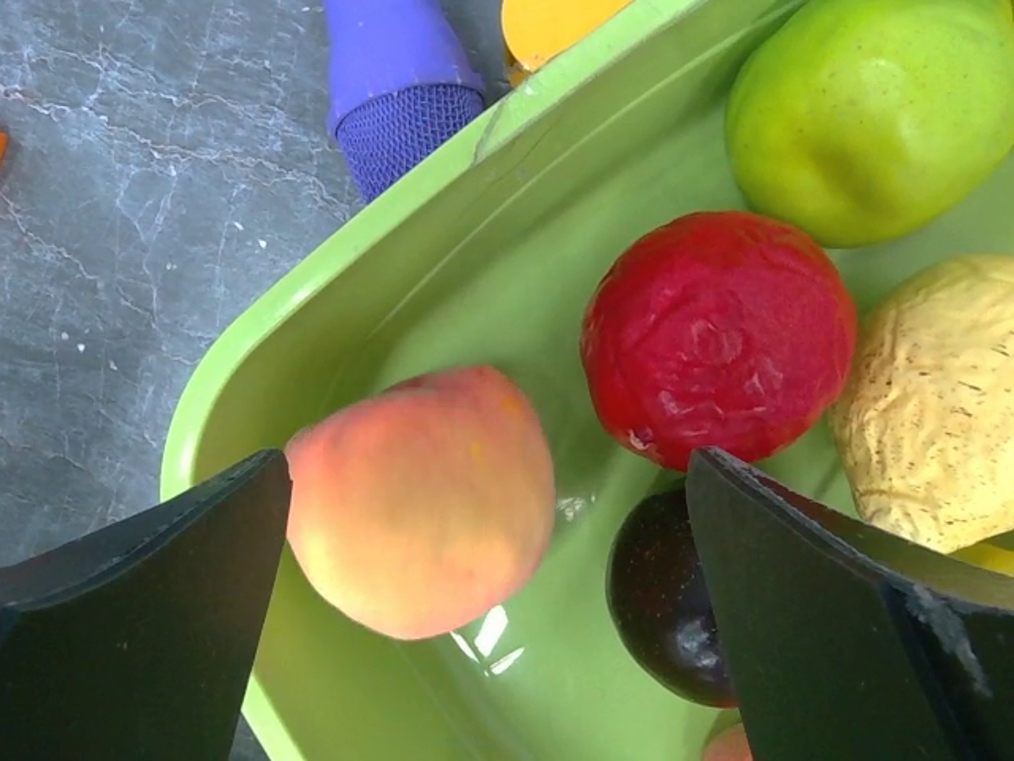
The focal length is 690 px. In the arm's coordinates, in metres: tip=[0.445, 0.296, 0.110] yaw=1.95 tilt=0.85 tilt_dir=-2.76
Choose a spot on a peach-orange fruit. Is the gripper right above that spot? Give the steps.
Peach-orange fruit: pixel (420, 500)
Where the gripper would land: (491, 441)
Error right in the image ~ -0.017 m
Error up in the image ~ -0.014 m
Image right, in the arm's axes = (cos(yaw), sin(yaw)) = (cos(1.95), sin(1.95)) = (-0.370, 0.929)
Image up, in the arm's axes = (-sin(yaw), cos(yaw)) = (-0.929, -0.370)
Move = error right * image right + error up * image up = -0.017 * (-0.370, 0.929) + (-0.014) * (-0.929, -0.370) = (0.019, -0.011) m
Target = tip + move = (0.445, 0.296) + (0.019, -0.011) = (0.464, 0.285) m
Length of the move = sqrt(0.019**2 + (-0.011)**2) = 0.022 m
Lined up (within 0.02 m)? 0.022 >= 0.02, so no
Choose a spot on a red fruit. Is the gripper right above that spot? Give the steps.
Red fruit: pixel (718, 336)
Where the gripper would land: (491, 441)
Error right in the image ~ 0.056 m
Error up in the image ~ 0.027 m
Image right, in the arm's axes = (cos(yaw), sin(yaw)) = (cos(1.95), sin(1.95)) = (-0.370, 0.929)
Image up, in the arm's axes = (-sin(yaw), cos(yaw)) = (-0.929, -0.370)
Move = error right * image right + error up * image up = 0.056 * (-0.370, 0.929) + 0.027 * (-0.929, -0.370) = (-0.046, 0.042) m
Target = tip + move = (0.445, 0.296) + (-0.046, 0.042) = (0.399, 0.338) m
Length of the move = sqrt((-0.046)**2 + 0.042**2) = 0.062 m
Lined up (within 0.02 m)? 0.062 >= 0.02, so no
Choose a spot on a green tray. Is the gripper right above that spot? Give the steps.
Green tray: pixel (349, 302)
Where the gripper would land: (491, 441)
Error right in the image ~ -0.037 m
Error up in the image ~ 0.037 m
Image right, in the arm's axes = (cos(yaw), sin(yaw)) = (cos(1.95), sin(1.95)) = (-0.370, 0.929)
Image up, in the arm's axes = (-sin(yaw), cos(yaw)) = (-0.929, -0.370)
Move = error right * image right + error up * image up = -0.037 * (-0.370, 0.929) + 0.037 * (-0.929, -0.370) = (-0.021, -0.048) m
Target = tip + move = (0.445, 0.296) + (-0.021, -0.048) = (0.424, 0.248) m
Length of the move = sqrt((-0.021)**2 + (-0.048)**2) = 0.052 m
Lined up (within 0.02 m)? 0.052 >= 0.02, so no
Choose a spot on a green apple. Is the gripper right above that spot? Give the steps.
Green apple: pixel (872, 111)
Where the gripper would land: (491, 441)
Error right in the image ~ 0.094 m
Error up in the image ~ 0.082 m
Image right, in the arm's axes = (cos(yaw), sin(yaw)) = (cos(1.95), sin(1.95)) = (-0.370, 0.929)
Image up, in the arm's axes = (-sin(yaw), cos(yaw)) = (-0.929, -0.370)
Move = error right * image right + error up * image up = 0.094 * (-0.370, 0.929) + 0.082 * (-0.929, -0.370) = (-0.111, 0.057) m
Target = tip + move = (0.445, 0.296) + (-0.111, 0.057) = (0.334, 0.353) m
Length of the move = sqrt((-0.111)**2 + 0.057**2) = 0.125 m
Lined up (within 0.02 m)? 0.125 >= 0.02, so no
